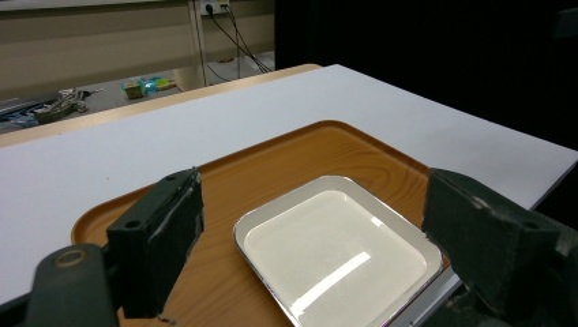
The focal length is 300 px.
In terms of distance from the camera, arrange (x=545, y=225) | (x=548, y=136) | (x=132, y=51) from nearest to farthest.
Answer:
(x=545, y=225)
(x=548, y=136)
(x=132, y=51)

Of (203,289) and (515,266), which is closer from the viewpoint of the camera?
(515,266)

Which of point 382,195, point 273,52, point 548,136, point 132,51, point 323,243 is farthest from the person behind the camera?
point 273,52

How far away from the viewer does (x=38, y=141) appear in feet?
1.438

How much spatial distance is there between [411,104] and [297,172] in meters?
0.312

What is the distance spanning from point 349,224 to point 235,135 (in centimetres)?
23.5

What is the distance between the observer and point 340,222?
1.026ft

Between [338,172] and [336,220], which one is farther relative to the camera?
[338,172]

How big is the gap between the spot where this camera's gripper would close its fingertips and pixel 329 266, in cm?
18.1

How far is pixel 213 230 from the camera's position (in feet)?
0.994

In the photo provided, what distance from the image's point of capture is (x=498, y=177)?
0.385 meters

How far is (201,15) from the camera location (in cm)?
151.9

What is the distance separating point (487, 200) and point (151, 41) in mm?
1681

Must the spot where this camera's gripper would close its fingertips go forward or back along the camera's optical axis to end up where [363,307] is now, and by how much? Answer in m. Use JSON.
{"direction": "forward", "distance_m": 0.127}

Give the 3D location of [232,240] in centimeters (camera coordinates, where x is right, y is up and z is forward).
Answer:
(-5.6, -7.6, 29.3)

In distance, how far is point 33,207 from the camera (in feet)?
1.076

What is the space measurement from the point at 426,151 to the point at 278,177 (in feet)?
0.734

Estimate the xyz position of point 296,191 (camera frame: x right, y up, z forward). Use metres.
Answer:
(0.008, -0.031, 0.328)

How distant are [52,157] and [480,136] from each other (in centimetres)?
63.7

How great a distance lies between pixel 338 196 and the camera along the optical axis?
343 mm

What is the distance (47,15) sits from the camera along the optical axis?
3.896 ft

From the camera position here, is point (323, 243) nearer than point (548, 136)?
Yes

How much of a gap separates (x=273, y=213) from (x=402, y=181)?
17.1cm

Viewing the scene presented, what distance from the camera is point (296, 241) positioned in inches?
11.49

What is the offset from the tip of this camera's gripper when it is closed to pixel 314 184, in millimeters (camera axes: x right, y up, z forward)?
(19, -16, 226)

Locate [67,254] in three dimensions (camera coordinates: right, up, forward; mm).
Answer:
(-46, -19, 61)

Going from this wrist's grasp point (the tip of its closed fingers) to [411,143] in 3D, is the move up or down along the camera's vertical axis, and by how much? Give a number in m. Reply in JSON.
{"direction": "up", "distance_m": 0.038}
